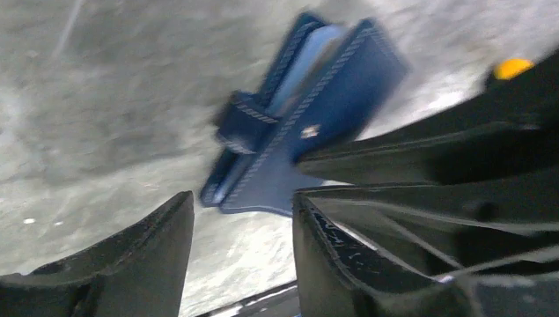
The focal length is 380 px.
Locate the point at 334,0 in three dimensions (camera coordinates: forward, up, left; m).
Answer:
(0.164, 0.068, -0.023)

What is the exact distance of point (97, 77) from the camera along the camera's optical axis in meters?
0.12

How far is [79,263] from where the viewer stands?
77 mm

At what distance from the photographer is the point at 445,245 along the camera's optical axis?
17.3 cm

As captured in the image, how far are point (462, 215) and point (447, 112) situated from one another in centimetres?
4.6

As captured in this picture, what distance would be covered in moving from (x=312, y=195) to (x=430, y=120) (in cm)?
6.1

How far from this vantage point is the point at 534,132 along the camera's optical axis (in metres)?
0.15

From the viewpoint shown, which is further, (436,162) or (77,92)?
(436,162)

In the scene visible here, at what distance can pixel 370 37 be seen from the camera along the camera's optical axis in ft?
0.51

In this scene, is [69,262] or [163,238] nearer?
[69,262]

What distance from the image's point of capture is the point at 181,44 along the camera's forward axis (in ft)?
0.44

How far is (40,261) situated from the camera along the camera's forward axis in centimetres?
15.5

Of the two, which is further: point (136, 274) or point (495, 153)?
point (495, 153)

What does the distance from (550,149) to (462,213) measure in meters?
0.04

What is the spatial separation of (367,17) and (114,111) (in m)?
0.12

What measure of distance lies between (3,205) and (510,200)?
180mm

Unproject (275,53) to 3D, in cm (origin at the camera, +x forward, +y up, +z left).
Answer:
(16.2, 4.5, 0.2)

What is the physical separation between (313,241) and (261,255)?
0.16 m

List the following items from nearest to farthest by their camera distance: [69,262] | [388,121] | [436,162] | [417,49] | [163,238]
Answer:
1. [69,262]
2. [163,238]
3. [436,162]
4. [417,49]
5. [388,121]

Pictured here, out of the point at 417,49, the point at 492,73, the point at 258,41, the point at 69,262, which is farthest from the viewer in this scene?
the point at 492,73

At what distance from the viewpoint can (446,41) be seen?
235mm

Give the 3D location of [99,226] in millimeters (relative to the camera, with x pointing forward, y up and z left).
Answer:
(163, -30, 79)

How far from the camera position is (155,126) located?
0.487ft
